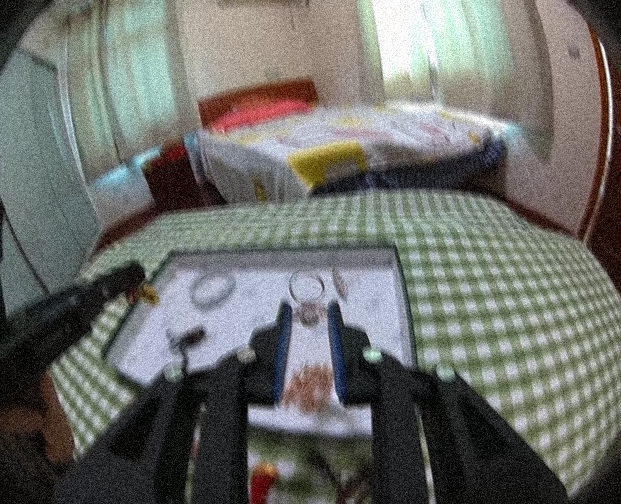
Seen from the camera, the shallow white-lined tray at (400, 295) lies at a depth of 9 inches.
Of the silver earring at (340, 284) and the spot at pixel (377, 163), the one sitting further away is the spot at pixel (377, 163).
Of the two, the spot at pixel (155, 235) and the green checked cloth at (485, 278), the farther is the spot at pixel (155, 235).
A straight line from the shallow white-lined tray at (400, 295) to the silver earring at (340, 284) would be 3 inches long.
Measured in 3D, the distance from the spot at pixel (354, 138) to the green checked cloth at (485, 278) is 21 inches.
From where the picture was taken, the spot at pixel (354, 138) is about 25 inches away.
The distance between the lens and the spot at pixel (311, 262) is 12 inches.
